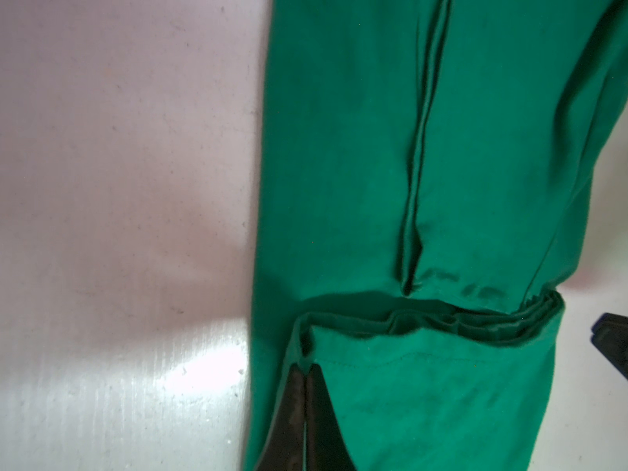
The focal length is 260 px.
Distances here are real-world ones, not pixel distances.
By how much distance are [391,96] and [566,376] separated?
0.285m

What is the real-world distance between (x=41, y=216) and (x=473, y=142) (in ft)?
0.574

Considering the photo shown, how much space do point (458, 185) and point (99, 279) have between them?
154mm

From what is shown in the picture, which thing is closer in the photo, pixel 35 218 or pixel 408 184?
pixel 35 218

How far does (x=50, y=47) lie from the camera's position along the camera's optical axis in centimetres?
7.4

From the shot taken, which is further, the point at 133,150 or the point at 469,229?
the point at 469,229

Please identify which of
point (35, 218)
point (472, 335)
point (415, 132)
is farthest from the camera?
point (472, 335)

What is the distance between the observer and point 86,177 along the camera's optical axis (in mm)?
83

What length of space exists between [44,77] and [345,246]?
4.50 inches

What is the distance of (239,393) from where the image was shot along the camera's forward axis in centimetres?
11.8

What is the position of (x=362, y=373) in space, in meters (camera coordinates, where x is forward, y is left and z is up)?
(0.127, -0.023, -0.061)

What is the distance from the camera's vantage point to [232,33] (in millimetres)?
93

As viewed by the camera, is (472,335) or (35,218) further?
(472,335)

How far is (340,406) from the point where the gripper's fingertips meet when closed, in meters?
0.046

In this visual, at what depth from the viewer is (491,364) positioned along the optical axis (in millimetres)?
151

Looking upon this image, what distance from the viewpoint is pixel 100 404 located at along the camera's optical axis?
96 millimetres

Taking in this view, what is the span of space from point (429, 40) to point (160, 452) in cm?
19.6

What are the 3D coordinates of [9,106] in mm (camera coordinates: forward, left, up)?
(73, 89, 35)

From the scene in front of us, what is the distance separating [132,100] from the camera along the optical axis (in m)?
0.084

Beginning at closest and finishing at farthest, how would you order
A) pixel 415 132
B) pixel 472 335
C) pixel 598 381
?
pixel 415 132 < pixel 472 335 < pixel 598 381

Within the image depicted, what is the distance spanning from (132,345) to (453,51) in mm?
173

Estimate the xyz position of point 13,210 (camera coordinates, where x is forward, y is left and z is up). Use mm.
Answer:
(77, 93, 7)

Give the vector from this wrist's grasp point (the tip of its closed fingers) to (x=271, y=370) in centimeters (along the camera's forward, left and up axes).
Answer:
(2.5, 1.4, -0.7)

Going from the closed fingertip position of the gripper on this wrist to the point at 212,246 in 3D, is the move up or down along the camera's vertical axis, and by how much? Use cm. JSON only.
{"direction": "up", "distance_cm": 4.6}

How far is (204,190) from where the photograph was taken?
98mm

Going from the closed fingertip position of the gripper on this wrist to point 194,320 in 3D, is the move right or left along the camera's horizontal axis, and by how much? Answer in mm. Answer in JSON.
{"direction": "left", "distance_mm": 43}

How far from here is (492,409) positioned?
0.530 feet
